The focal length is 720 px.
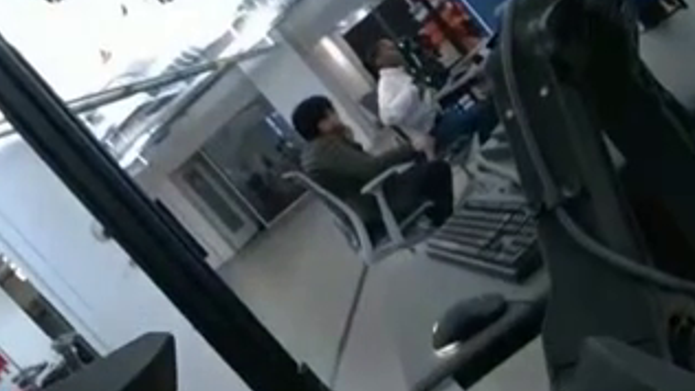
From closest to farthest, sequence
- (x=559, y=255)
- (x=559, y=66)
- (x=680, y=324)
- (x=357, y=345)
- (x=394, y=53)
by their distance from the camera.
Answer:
(x=680, y=324)
(x=559, y=255)
(x=559, y=66)
(x=357, y=345)
(x=394, y=53)

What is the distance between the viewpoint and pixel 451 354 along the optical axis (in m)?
0.99

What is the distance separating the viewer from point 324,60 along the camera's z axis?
5.17 metres

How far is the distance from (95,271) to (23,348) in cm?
95.6

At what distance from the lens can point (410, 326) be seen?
1.19m

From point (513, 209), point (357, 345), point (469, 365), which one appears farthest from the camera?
point (357, 345)

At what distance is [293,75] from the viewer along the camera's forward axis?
5.25 metres

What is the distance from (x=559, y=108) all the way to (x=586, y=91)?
0.02m

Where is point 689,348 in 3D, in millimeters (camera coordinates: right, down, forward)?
(155, 70, 326)

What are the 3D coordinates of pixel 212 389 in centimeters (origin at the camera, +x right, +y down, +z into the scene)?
(-84.3, 121.3, 433.8)

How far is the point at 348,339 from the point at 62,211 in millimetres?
1790

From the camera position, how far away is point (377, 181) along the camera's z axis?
12.214 ft

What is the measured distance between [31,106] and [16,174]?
3743 millimetres

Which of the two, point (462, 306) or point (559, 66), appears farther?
point (462, 306)

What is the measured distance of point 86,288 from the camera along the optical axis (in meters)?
3.92

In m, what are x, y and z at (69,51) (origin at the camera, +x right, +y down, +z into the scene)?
(-1.877, -0.967, 4.782)

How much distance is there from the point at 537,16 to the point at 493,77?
0.04m

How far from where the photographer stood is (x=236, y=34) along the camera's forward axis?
5.13 m

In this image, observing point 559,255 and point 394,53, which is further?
point 394,53

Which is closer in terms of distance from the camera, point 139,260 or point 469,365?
point 139,260

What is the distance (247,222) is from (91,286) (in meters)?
1.57

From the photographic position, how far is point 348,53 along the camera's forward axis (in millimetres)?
5181

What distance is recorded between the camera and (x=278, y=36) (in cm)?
519.6
